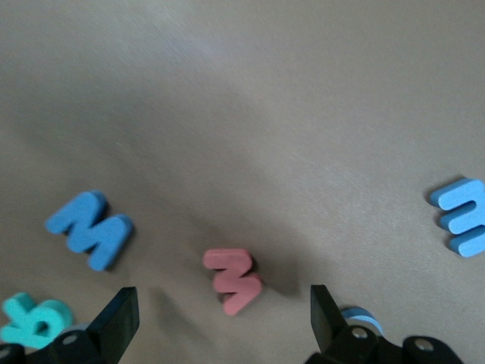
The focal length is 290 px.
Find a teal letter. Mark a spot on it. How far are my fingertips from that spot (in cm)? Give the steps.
Where the fingertips would meet: at (224, 290), depth ≈ 16.4 cm
Teal letter: at (34, 318), depth ≈ 15.9 cm
Forward = object depth - fingertip depth = 15.9 - 16.4 = -0.5 cm
Right of the fingertips ≈ -10.4 cm
Down from the fingertips ≈ 1.4 cm
Total distance = √(forward² + right² + down²) = √((-0.5)² + (-10.4)² + 1.4²) = 10.5 cm
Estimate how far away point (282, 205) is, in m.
0.157
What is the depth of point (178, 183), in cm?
15.7
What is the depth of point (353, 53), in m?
0.149
